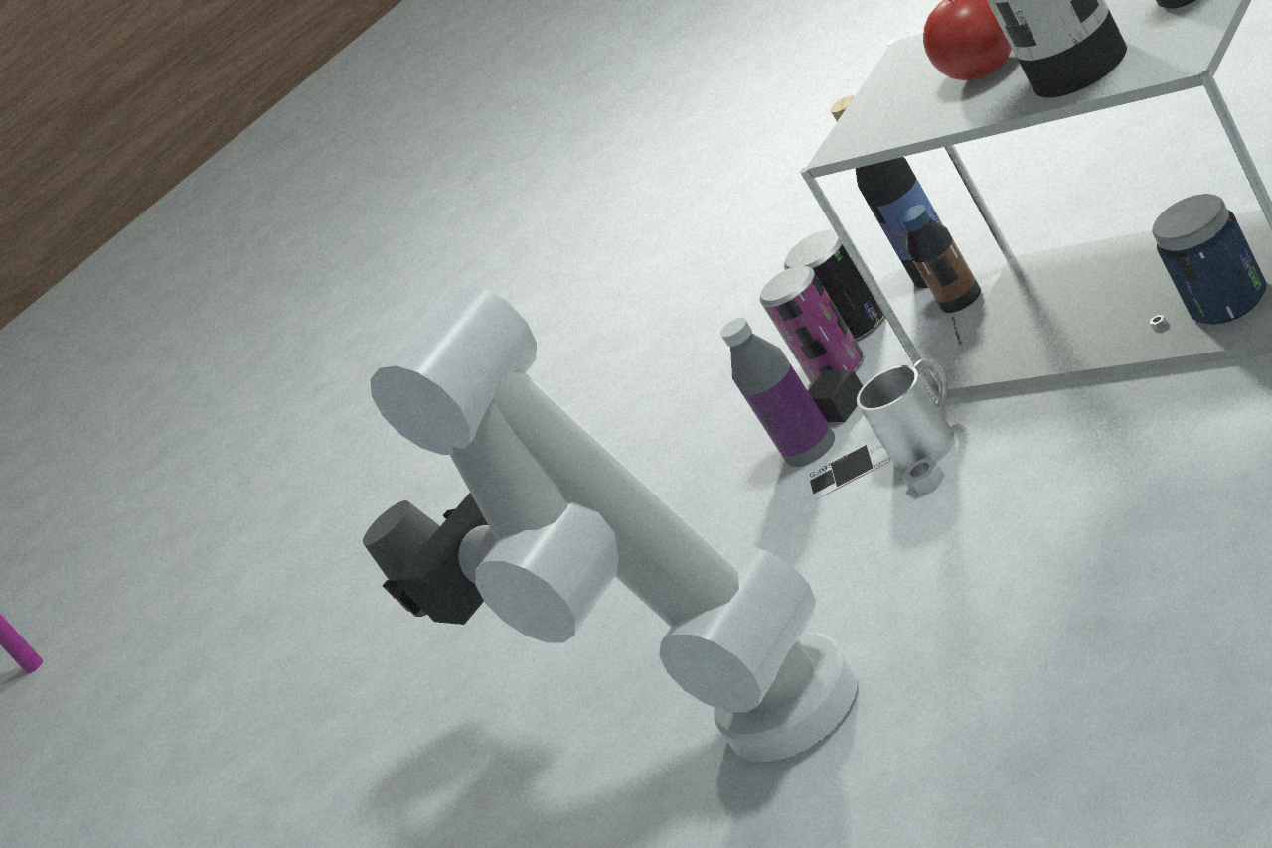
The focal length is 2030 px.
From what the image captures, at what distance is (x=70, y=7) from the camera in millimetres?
4234

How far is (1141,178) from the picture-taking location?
219.7cm

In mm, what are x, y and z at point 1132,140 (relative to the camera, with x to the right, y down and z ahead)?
(555, -317, 2274)

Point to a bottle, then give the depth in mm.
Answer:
(939, 260), 2152 mm

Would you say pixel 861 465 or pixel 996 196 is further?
pixel 996 196

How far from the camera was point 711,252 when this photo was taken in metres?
2.643

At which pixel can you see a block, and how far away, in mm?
[836,394], 2118 mm

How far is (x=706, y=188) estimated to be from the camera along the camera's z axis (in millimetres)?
2821

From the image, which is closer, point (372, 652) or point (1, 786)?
point (372, 652)

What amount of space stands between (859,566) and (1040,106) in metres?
0.456

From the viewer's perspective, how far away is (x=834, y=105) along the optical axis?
7.167 ft

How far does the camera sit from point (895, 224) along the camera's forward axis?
221.8 cm

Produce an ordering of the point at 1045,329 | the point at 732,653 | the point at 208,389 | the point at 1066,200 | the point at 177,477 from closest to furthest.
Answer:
the point at 732,653 < the point at 1045,329 < the point at 1066,200 < the point at 177,477 < the point at 208,389

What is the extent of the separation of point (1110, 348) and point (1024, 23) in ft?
1.207

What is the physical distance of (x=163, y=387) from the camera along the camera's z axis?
11.130 feet

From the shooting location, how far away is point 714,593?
1702 mm

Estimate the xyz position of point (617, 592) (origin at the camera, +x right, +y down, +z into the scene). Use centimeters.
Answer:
(-1.9, 17.4, 210.5)

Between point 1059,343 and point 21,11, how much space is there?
2.857m

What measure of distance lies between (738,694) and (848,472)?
0.398 metres
